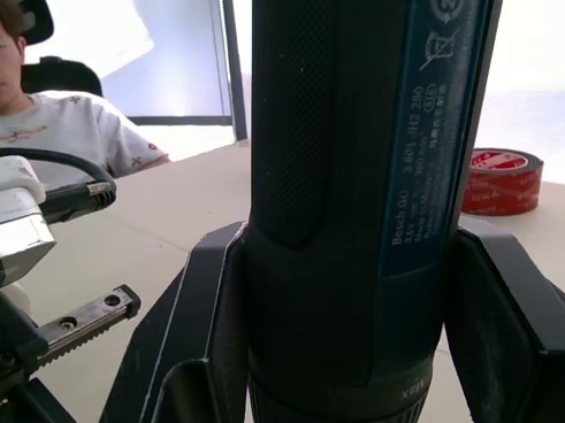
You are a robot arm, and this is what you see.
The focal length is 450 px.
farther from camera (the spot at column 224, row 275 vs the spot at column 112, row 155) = the spot at column 112, row 155
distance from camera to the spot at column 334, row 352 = 7.4 centimetres
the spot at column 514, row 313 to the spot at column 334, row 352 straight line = 2.8 centimetres
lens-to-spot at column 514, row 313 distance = 6.0 centimetres
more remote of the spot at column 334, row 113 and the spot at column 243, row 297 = the spot at column 243, row 297
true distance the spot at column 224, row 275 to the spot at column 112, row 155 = 112.6 centimetres
